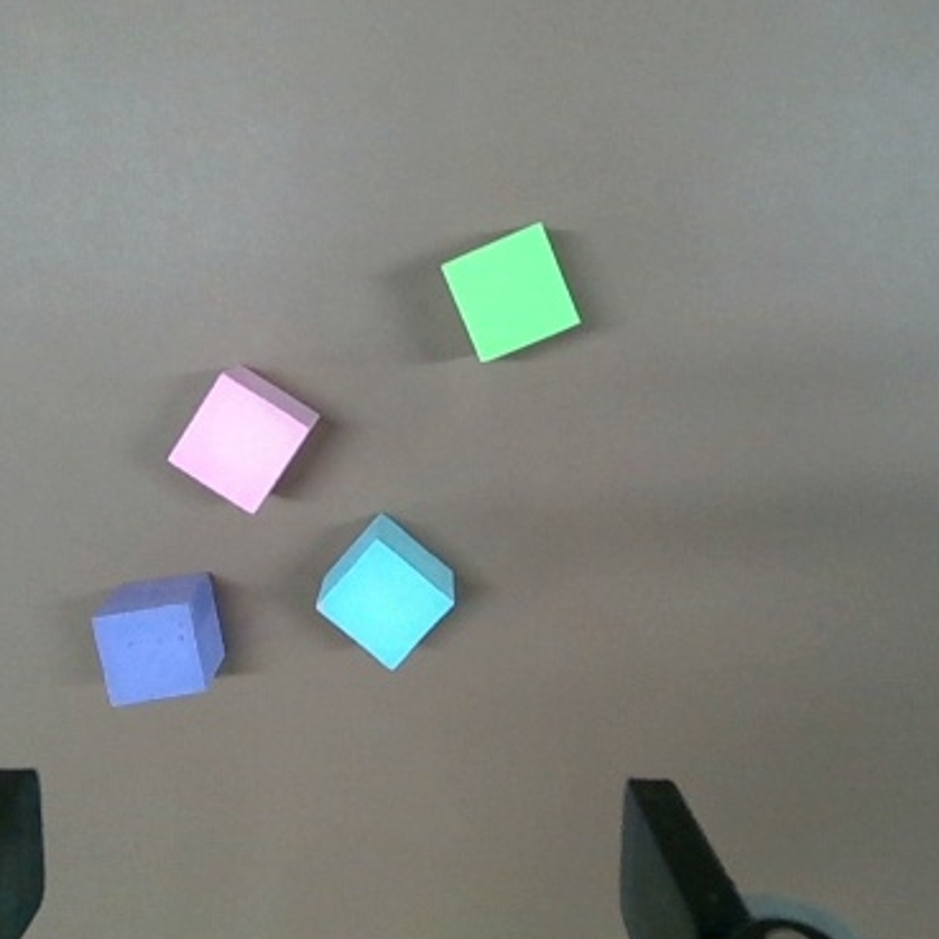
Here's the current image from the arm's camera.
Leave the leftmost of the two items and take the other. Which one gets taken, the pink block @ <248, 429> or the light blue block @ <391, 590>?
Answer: the light blue block
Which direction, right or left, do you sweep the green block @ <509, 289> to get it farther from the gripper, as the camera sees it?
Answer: right
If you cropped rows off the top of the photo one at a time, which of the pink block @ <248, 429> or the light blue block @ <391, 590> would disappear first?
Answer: the pink block
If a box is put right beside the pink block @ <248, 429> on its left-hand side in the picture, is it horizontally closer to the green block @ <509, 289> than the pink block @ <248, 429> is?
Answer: no
